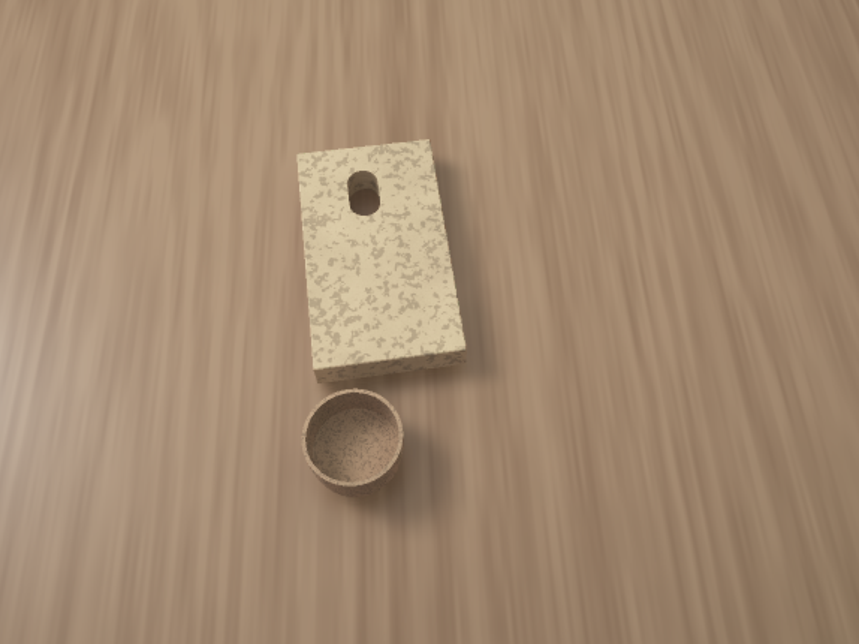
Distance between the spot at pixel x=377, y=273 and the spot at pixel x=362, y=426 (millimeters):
76 mm
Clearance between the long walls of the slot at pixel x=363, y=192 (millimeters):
16 mm
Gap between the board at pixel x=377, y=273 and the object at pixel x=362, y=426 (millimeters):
15 mm
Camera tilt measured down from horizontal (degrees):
63 degrees
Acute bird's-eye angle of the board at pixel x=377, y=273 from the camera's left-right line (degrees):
82 degrees
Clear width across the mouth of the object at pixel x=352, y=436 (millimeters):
41 mm
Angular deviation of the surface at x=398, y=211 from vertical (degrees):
90 degrees
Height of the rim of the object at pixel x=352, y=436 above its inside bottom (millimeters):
17 mm
